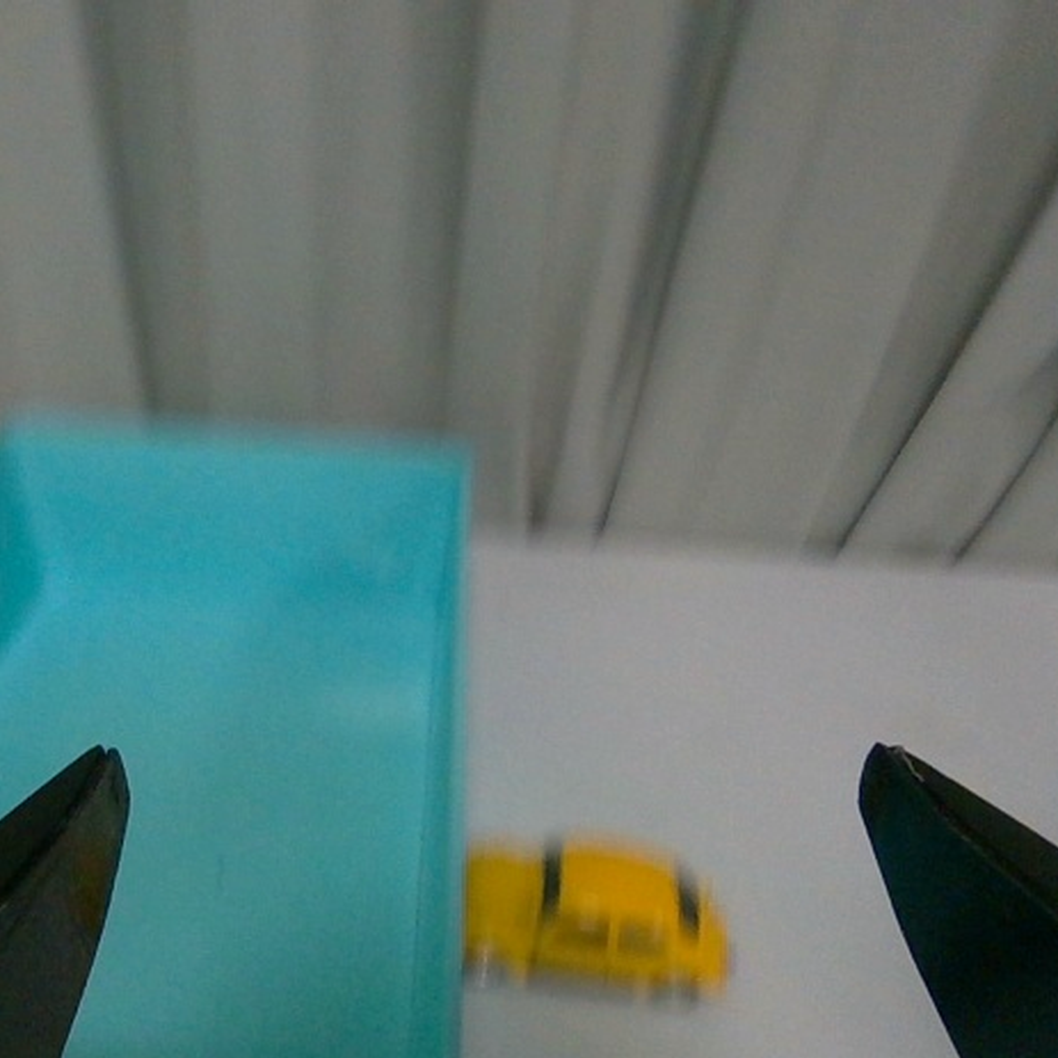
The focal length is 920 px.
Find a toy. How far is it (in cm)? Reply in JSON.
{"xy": [608, 912], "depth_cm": 31.5}
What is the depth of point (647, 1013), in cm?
32.5
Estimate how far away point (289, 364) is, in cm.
50.6
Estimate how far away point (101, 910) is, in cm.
9.4
